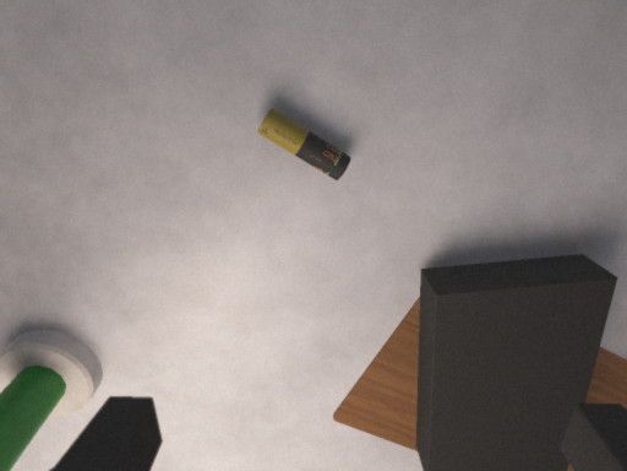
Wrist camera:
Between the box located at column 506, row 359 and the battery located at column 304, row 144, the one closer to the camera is the battery.
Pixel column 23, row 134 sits 292 mm from the camera.
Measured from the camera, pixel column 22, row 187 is 308 mm away.
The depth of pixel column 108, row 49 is 271 mm.
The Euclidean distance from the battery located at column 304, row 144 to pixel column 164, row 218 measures 135 mm.
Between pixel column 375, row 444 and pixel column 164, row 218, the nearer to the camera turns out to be pixel column 164, row 218.
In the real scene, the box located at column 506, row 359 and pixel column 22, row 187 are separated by 426 mm, point to point.
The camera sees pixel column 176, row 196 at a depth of 315 mm.
